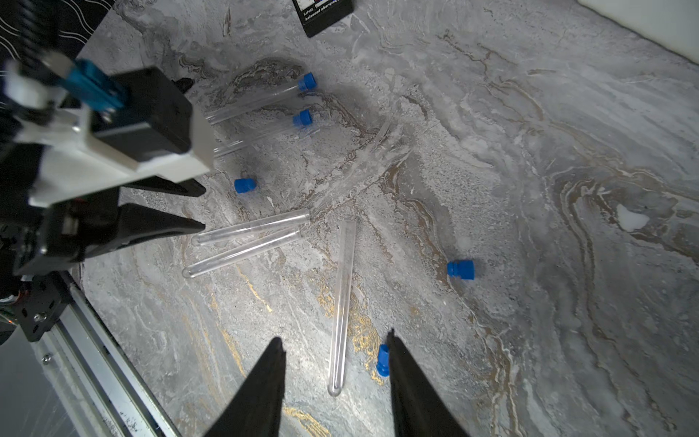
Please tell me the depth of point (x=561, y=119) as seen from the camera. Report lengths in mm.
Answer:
230 millimeters
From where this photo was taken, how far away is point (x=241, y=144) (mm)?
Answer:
314 millimeters
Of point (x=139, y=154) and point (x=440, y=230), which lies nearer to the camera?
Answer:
point (x=139, y=154)
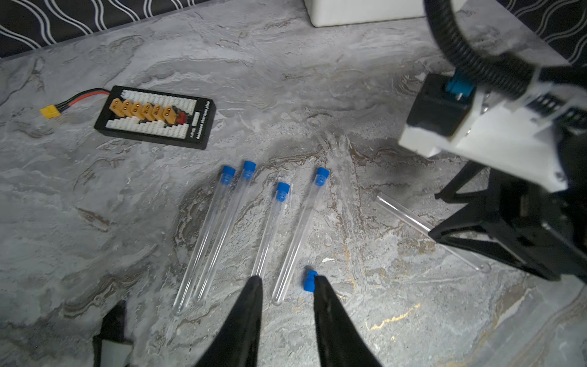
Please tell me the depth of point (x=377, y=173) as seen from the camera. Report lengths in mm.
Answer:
288 millimeters
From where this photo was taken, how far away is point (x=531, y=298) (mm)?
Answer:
244 millimeters
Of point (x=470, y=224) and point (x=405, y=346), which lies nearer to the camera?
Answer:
point (x=470, y=224)
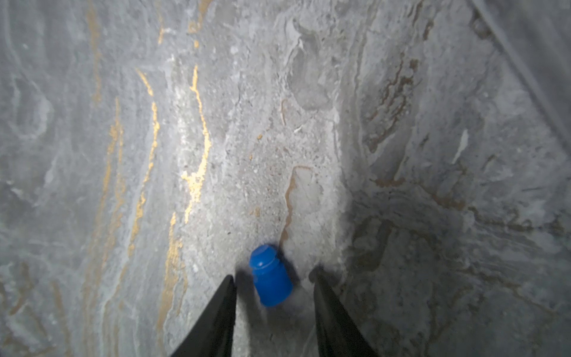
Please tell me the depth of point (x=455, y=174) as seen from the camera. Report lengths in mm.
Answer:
94 millimeters
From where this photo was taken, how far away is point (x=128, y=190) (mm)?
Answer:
93 millimeters
